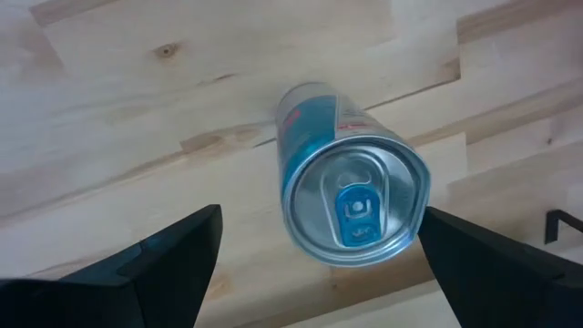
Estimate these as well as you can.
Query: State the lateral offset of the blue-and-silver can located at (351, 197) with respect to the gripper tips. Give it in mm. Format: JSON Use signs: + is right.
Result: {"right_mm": 9}
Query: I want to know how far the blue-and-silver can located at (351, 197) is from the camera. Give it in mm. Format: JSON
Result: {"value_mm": 96}
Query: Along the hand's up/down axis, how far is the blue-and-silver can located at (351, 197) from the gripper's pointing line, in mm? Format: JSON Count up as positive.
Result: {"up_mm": 13}
